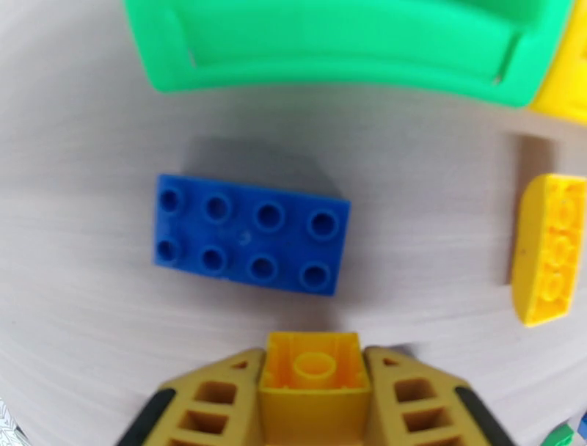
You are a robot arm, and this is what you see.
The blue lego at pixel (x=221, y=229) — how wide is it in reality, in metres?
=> 0.031
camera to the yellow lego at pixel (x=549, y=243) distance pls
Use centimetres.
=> 9.4
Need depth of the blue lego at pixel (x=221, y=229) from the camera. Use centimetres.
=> 9.2
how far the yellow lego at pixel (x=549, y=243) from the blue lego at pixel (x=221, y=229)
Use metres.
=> 0.126
